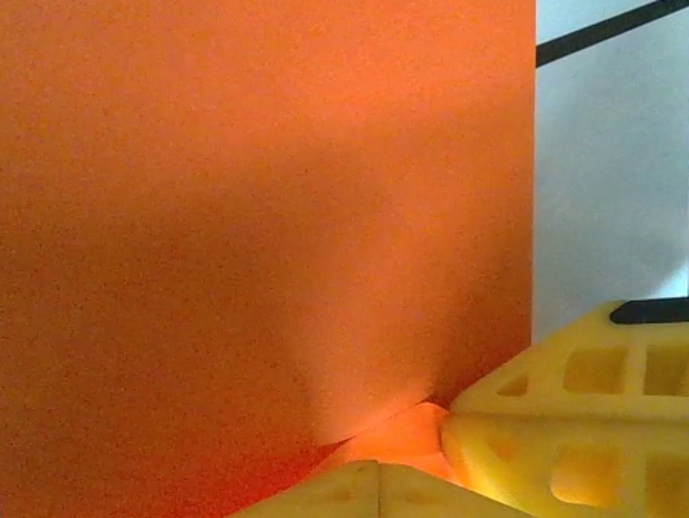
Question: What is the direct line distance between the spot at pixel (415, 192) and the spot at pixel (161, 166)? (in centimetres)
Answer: 4.3 cm

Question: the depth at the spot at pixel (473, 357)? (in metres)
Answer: 0.121 m

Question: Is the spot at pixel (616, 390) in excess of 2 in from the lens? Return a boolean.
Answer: True

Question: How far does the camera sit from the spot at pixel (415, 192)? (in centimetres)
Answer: 10.2 cm

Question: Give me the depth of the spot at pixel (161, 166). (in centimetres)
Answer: 7.7 cm

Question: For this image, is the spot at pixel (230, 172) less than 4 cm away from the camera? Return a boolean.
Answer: False

